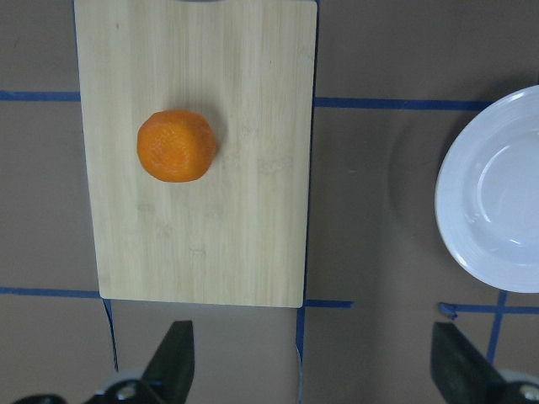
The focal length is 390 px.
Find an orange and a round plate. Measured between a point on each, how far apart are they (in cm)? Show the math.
Orange: pixel (177, 145), depth: about 35.7 cm
Round plate: pixel (487, 185), depth: about 42.6 cm
Difference across the image: about 32.3 cm
Depth difference = 42.6 - 35.7 = 6.9 cm
Total distance = sqrt(difference across the image^2 + depth difference^2) = sqrt(32.3^2 + 6.9^2) = 33.0 cm
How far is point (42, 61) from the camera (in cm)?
41.0
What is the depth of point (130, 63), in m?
0.403
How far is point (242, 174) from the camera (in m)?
0.430
